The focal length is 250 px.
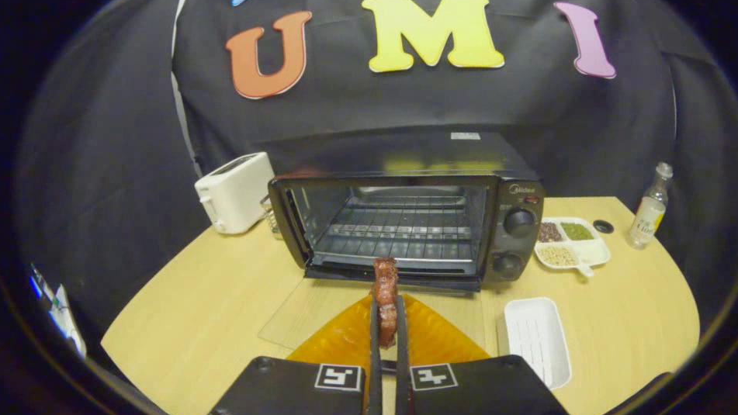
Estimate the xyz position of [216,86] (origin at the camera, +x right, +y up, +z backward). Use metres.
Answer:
(-0.522, 0.452, -0.618)

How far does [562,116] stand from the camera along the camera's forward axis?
474 mm

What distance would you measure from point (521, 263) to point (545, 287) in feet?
0.310

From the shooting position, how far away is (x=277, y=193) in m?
0.313

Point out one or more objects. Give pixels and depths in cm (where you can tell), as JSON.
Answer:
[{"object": "food", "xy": [385, 296]}, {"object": "toaster oven", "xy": [407, 226], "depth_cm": 41.9}]

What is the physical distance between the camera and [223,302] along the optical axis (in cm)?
35.8

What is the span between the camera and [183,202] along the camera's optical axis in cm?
74.3

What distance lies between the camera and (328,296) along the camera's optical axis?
1.186 feet

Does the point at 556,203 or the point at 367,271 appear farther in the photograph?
the point at 556,203

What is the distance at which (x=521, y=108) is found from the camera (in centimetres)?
50.0

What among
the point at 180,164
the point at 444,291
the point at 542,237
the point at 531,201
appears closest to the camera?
the point at 531,201

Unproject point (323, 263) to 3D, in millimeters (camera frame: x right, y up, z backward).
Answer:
(-73, -101, -381)

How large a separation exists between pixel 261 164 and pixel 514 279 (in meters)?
0.625

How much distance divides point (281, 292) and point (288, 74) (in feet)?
2.051

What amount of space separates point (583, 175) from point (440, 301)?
0.639 m

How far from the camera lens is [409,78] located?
0.539 metres

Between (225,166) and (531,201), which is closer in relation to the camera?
(531,201)

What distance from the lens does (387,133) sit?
24.34 inches
